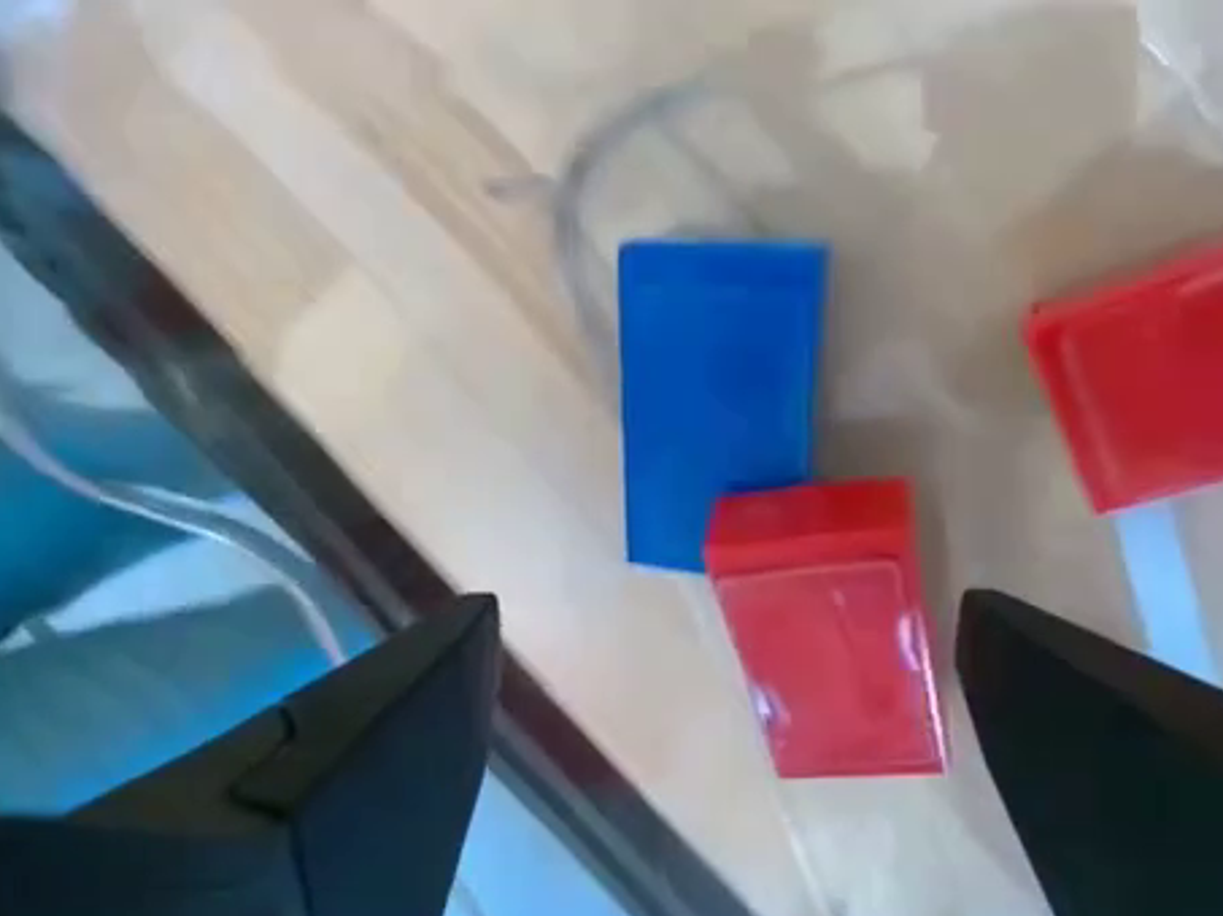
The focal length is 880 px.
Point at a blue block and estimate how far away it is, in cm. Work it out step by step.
Position in the image: (719, 295)
Edge pixels: (622, 406), (811, 406)
Size in the image = 811 - 622 = 189 px
Physical size ≈ 3.5 cm
Distance = focal length * physical size / size in the image = 880 * 3.5 / 189 = 16.3 cm
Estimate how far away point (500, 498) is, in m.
0.206
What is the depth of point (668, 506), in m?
0.168
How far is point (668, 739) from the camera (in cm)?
21.5
